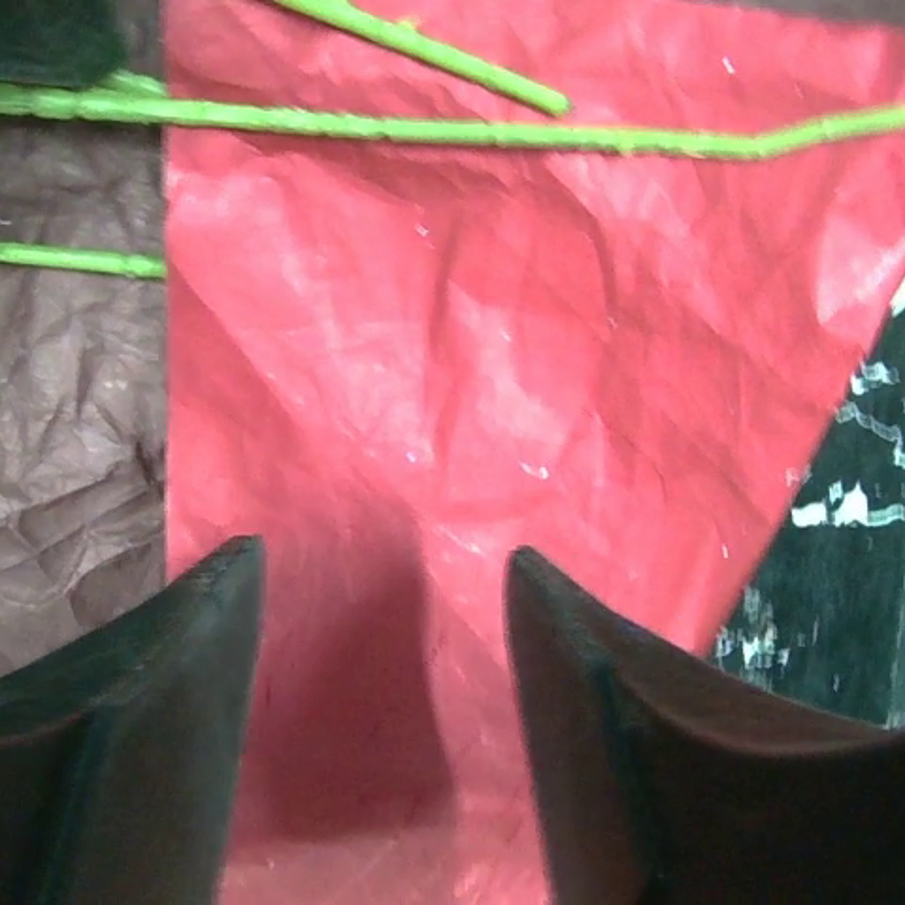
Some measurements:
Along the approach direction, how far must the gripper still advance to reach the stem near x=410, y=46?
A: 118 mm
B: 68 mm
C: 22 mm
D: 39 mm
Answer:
A
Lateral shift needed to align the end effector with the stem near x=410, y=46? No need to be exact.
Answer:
Right by 6 mm
